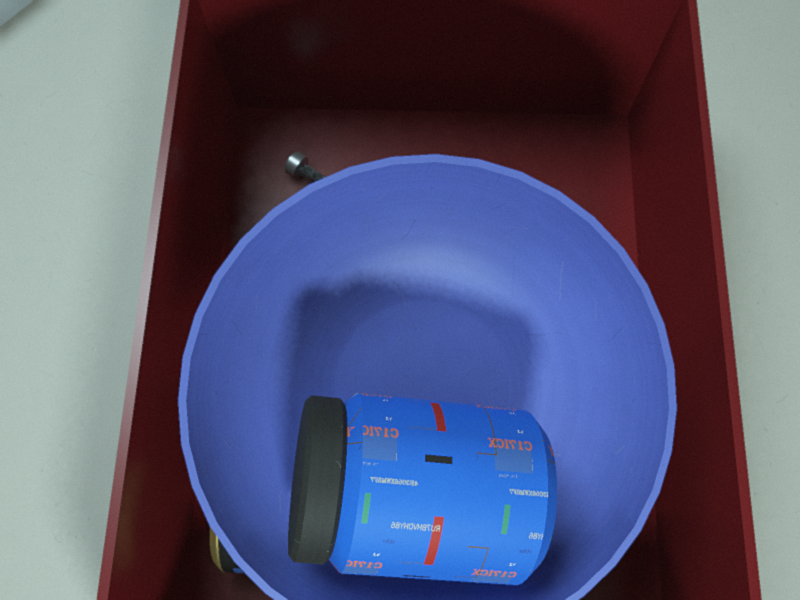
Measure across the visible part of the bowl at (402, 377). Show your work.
Physical size ≈ 19.3 cm
Edges: (181, 377), (674, 377)
Size in the image = 674 - 181 = 493 px
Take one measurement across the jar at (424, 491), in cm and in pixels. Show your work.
Physical size ≈ 6.6 cm
Edges: (416, 577), (433, 401)
Size in the image = sqrt((433 - 416)^2 + (577 - 401)^2) = 177 px
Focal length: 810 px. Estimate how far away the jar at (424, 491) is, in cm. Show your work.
Distance = focal length * physical size / size in the image = 810 * 6.6 / 177 = 30.2 cm
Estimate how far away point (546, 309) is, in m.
0.360
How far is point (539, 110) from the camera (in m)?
0.518
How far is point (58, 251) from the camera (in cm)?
49.6
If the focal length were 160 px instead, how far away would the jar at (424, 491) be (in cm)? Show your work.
Distance = focal length * physical size / size in the image = 160 * 6.6 / 177 = 6.0 cm
